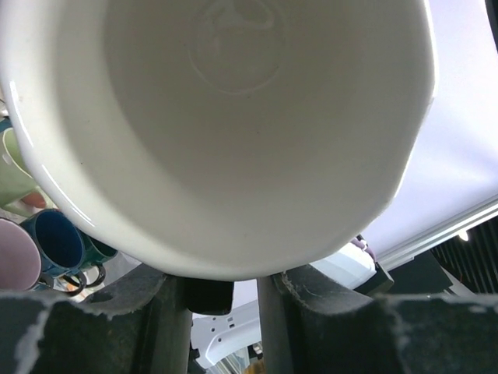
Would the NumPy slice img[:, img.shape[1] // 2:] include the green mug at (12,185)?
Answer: no
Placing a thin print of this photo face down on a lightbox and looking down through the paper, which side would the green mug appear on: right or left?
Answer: right
